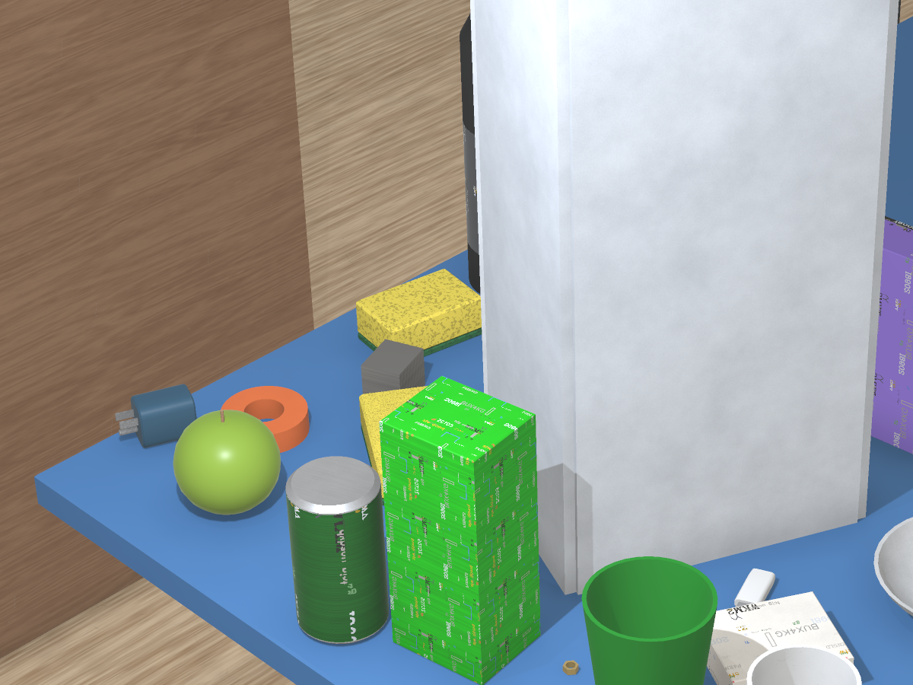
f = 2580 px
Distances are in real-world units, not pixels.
How far do you reckon pixel [656, 285] is from pixel [230, 78]? Tell me briefly. -> Just about 4.9 feet.
How far is the block located at [393, 367] from me, looking through this camera? Tell me briefly. -> That's 6.7 feet.
Which has the larger depth value, the sponge located at [421, 313] or the can located at [338, 549]? Tell me briefly. -> I think the sponge.
Could you estimate how far the plug located at [159, 415] is from the camera? Tell me briefly. -> About 6.6 feet.
I'm wondering how far the block located at [393, 367] is from the plug located at [159, 415]. Tell me briefly. -> Best guess: 0.6 feet.
Depth-wise, which is further back, pixel [264, 332] or pixel [656, 285]? Tell me briefly. -> Pixel [264, 332], I'd say.
Find the distance between the can located at [338, 549] and pixel [126, 596]. Tell me briefly. -> Straight line: 5.3 feet.
How much distance separates the camera from pixel [230, 78]? Tell me briefly. -> The camera is 10.3 feet from pixel [230, 78].
